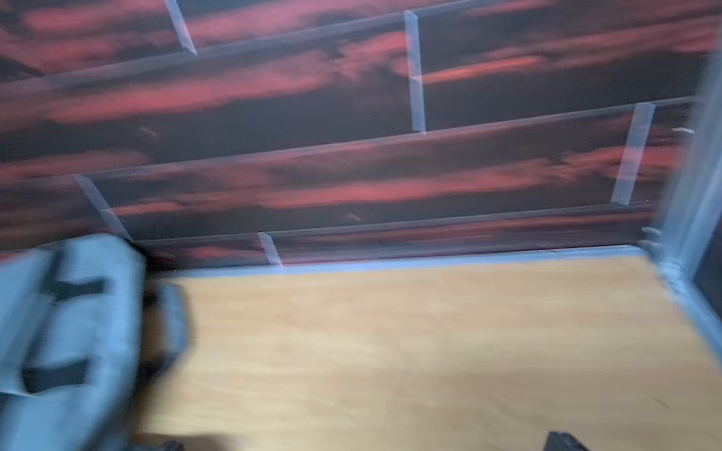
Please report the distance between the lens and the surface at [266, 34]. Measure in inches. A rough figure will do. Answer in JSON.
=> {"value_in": 15}
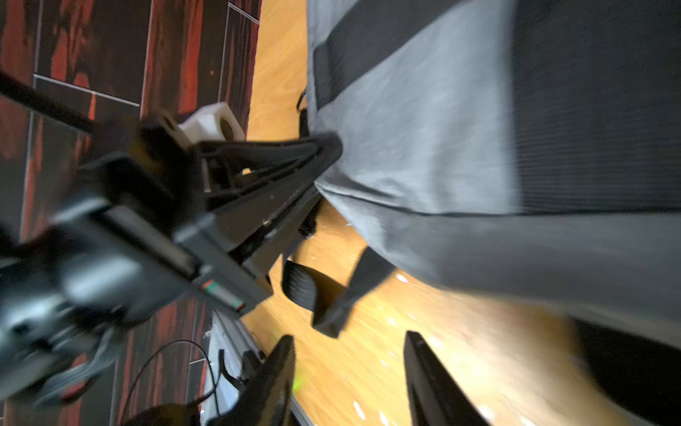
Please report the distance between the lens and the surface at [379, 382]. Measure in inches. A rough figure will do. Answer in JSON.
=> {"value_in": 7}
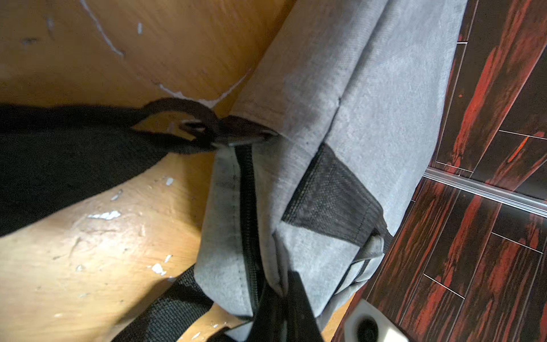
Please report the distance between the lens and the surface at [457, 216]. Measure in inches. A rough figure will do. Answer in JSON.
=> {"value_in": 27}
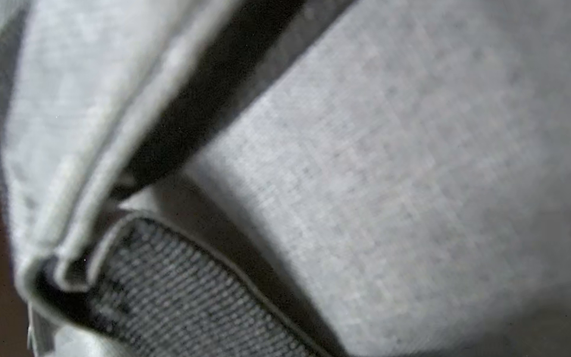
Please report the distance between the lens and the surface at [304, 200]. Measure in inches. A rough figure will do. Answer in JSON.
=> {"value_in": 3}
